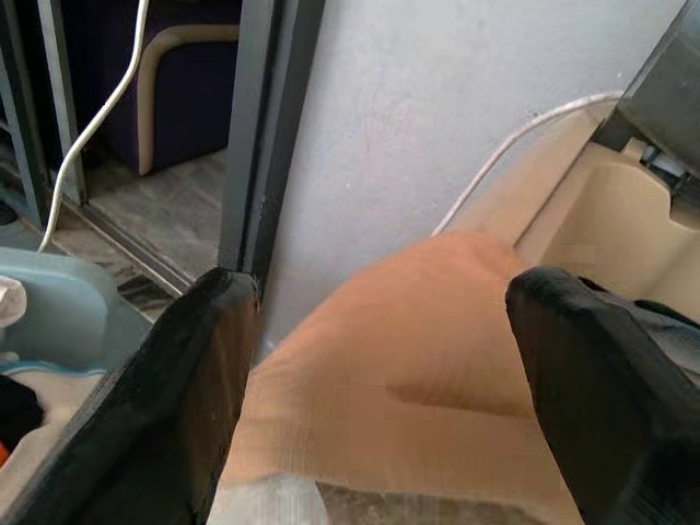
How far away does point (350,417) sit from the point where this was shot? Reply in plain English. -> 0.105 metres or so.
Now find how far point (361,138) is from point (464,265). Reply in plain English. -> They're about 0.475 metres apart.
In this image, which is closer: point (11,341) or point (464,265)? Reply in plain English. -> I'd say point (464,265).
What's the range from the camera to point (481,112)? Reply in plain English. -> 0.517 metres or so.
depth from camera for point (387,172)
Reply in plain English. -> That's 0.621 metres.
